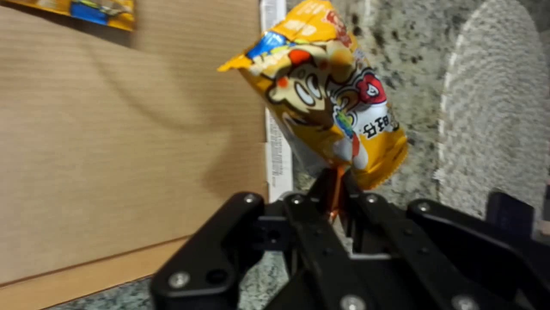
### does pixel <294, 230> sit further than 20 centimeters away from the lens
no

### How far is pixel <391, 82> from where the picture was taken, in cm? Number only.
28.1

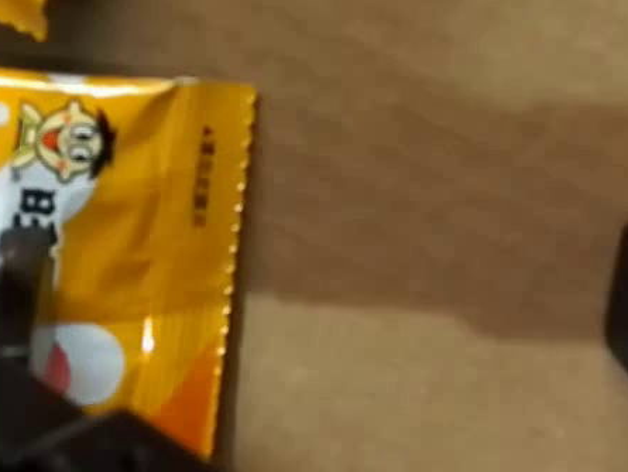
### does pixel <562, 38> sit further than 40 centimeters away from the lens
no

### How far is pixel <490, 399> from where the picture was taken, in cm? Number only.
18.0

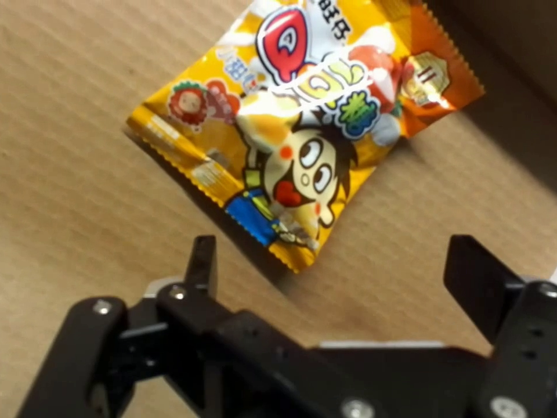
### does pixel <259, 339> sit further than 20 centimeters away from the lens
no

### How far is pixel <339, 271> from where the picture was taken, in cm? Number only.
19.5

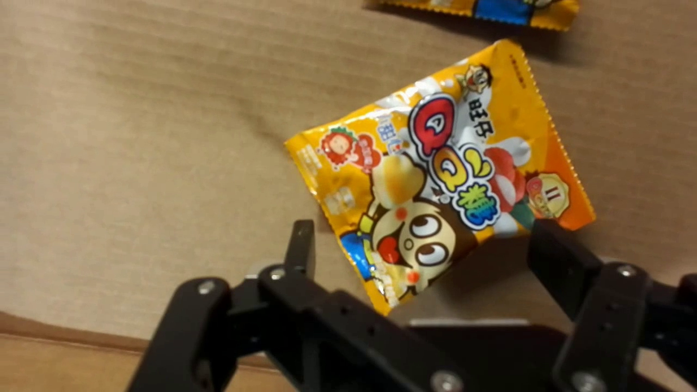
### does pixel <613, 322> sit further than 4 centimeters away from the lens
yes

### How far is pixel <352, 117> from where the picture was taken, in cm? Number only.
17.3

